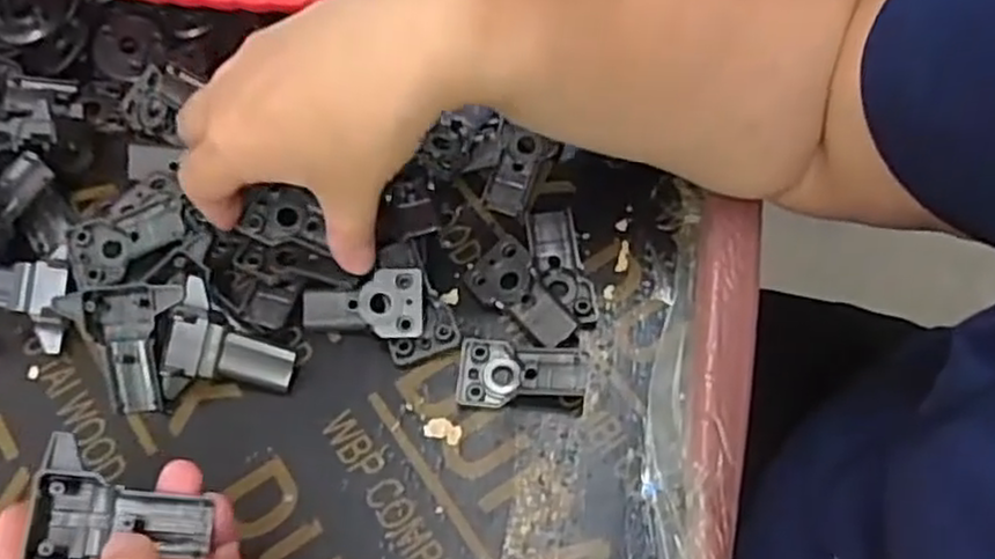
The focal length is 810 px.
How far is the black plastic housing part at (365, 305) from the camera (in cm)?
38.8
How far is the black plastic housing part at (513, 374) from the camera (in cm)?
38.1
